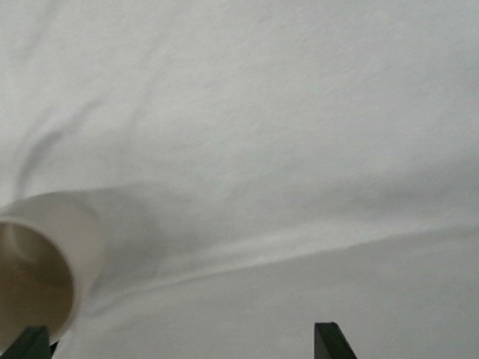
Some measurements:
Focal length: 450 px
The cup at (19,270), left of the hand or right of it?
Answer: left
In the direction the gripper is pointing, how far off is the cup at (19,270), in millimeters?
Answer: 194
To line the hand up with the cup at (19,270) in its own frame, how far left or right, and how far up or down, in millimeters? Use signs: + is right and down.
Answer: -145, 46
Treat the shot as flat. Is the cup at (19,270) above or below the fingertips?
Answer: above
